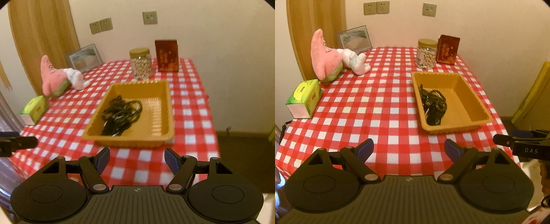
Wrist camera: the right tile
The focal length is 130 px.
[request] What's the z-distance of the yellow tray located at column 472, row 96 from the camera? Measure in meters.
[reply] Close to 0.403 meters.
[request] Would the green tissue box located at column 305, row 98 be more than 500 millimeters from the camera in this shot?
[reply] No.
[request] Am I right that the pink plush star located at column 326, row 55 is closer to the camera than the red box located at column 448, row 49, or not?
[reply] Yes.
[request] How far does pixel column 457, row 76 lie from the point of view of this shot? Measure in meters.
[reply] It's roughly 0.482 meters from the lens.
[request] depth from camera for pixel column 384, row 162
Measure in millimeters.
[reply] 287 millimeters from the camera.
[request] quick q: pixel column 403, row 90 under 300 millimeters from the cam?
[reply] No.
